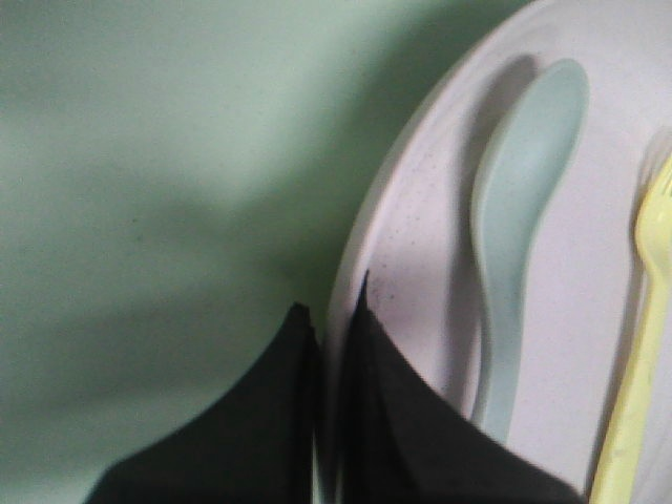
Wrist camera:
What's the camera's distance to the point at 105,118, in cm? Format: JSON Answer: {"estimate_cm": 12.0}
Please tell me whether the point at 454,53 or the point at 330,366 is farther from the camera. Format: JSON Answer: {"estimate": "point at 454,53"}
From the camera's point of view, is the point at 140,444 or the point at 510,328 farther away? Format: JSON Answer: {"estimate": "point at 510,328"}
